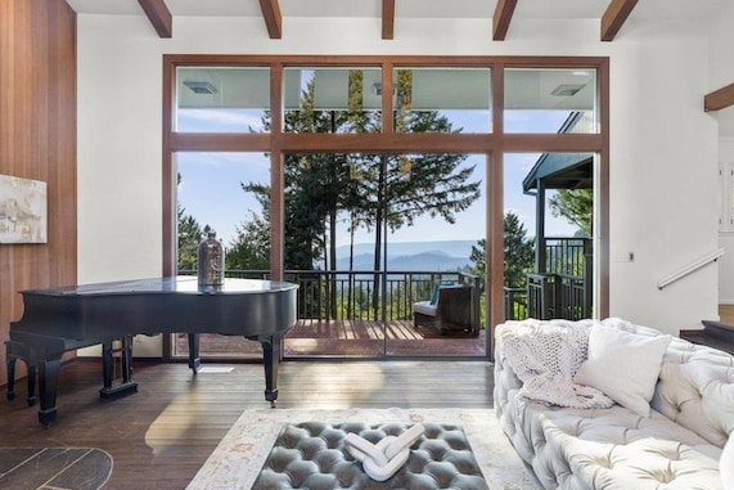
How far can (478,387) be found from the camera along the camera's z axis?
146 inches

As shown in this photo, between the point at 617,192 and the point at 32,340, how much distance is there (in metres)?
5.51

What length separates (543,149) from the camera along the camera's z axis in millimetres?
4450

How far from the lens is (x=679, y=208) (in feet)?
14.4

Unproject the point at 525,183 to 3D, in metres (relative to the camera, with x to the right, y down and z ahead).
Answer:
(1.79, -0.70, 4.57)

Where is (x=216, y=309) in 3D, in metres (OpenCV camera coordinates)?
(-1.08, 0.47, 3.00)

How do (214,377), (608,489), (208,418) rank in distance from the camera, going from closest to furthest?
(608,489)
(208,418)
(214,377)

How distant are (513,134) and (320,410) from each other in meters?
3.45

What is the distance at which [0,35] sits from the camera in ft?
12.3

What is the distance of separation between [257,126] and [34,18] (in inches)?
88.0

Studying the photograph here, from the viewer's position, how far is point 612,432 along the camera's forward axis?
6.11 ft

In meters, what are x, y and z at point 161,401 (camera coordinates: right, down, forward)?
(-1.71, 1.31, 3.47)

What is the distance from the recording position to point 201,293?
2.99m

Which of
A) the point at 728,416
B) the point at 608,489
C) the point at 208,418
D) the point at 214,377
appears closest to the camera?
the point at 608,489

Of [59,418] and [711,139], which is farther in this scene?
[711,139]

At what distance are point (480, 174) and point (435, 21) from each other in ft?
5.73

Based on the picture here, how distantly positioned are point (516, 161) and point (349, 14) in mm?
2443

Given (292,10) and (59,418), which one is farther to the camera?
(292,10)

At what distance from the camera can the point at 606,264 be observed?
4.44m

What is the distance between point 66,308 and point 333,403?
2.06 meters

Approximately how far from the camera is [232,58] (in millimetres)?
4581

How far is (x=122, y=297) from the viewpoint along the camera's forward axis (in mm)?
2966

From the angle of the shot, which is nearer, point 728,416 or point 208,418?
point 728,416
